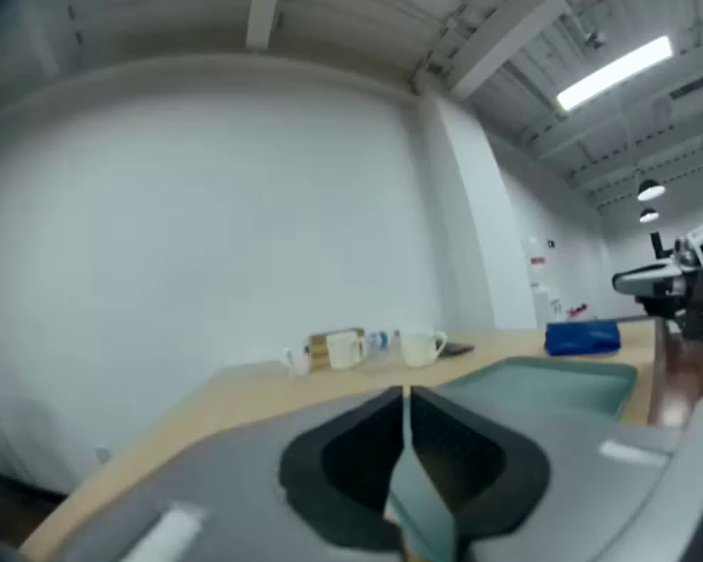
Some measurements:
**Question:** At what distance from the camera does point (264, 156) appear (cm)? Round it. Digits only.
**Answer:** 99

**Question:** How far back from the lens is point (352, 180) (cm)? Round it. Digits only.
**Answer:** 112

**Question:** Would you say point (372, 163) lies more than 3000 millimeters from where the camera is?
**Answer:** Nope.

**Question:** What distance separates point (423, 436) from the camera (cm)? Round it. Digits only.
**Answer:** 9

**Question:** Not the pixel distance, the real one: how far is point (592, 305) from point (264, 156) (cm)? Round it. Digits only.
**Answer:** 444

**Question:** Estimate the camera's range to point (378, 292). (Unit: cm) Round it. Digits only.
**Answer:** 105

